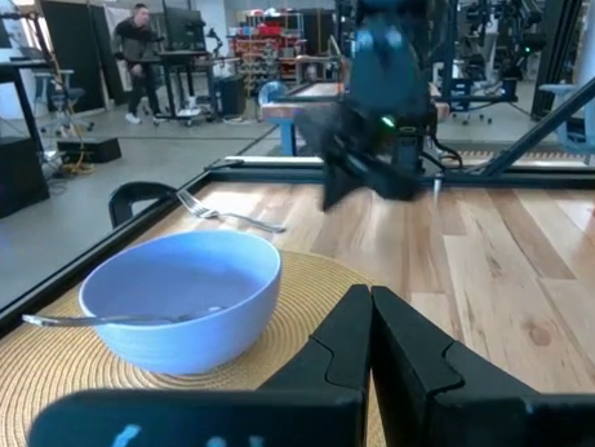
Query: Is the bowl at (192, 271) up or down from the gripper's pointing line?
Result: down
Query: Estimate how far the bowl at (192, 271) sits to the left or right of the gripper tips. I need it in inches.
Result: 6.1 inches to the left
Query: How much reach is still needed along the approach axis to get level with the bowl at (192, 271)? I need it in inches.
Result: 11.0 inches
